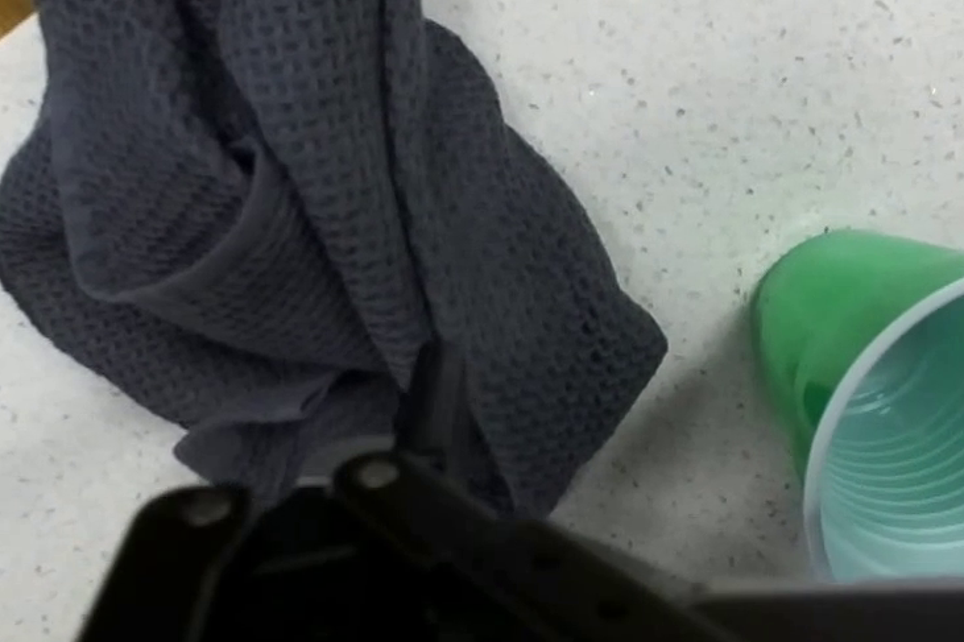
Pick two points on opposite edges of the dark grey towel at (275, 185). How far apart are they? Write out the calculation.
True size ≈ 14.5 cm
Edges: (34, 326), (482, 65)
Size in pixels = √((482 - 34)² + (326 - 65)²) = 518 px
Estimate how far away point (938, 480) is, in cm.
25.8
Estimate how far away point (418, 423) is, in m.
0.131
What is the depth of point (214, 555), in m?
0.097
